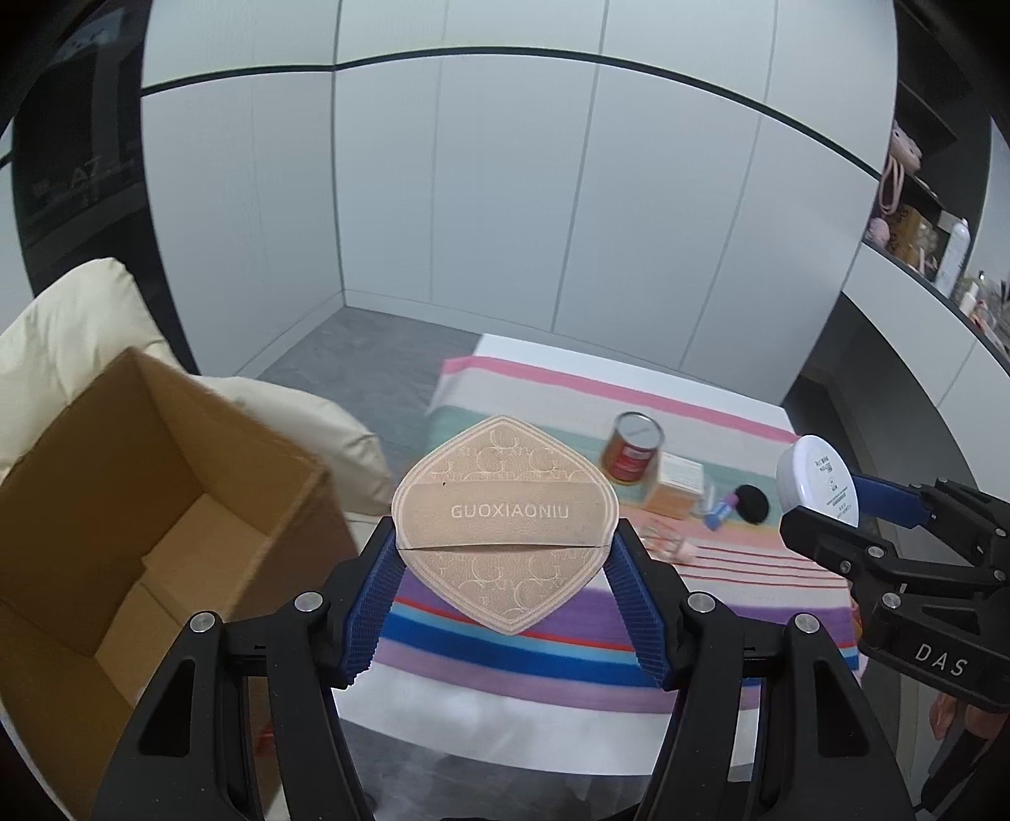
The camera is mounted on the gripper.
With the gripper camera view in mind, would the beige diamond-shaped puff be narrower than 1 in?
Nope.
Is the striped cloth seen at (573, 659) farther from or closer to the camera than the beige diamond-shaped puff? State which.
Farther.
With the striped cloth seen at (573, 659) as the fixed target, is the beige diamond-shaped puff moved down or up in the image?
Down.
